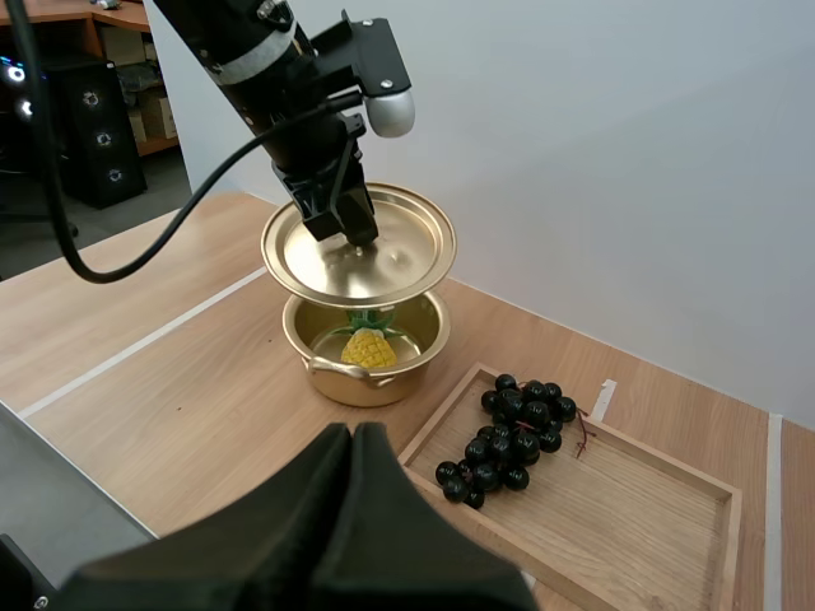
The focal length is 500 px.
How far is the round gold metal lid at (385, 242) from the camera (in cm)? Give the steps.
Actual span ≈ 16.6 cm
Edges: (270, 270), (451, 227)
Span in the image = √((451 − 270)² + (270 − 227)²) = 186 px
Depth = focal length × actual span / span in the image = 500 × 16.6 / 186 = 44.6 cm
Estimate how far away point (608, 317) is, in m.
0.581
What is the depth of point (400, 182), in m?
0.644
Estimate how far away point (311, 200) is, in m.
0.338
